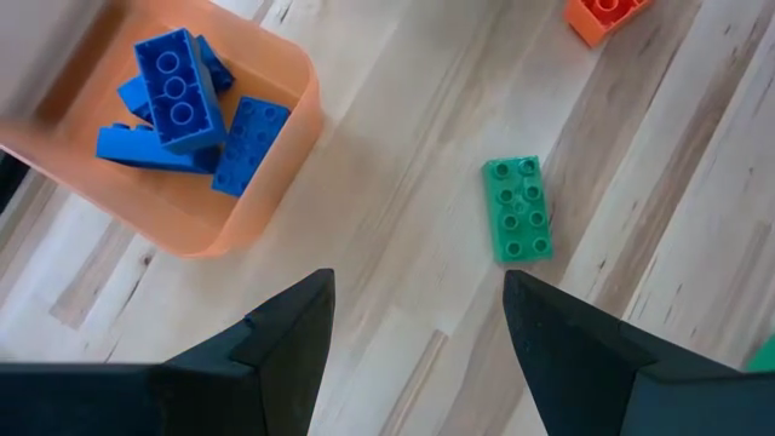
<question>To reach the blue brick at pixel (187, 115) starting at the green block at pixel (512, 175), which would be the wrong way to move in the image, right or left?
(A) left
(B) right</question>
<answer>B</answer>
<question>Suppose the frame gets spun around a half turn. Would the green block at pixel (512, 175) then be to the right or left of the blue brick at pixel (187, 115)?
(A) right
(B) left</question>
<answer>B</answer>
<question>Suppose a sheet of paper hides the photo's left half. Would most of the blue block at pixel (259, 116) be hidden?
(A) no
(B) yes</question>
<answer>B</answer>
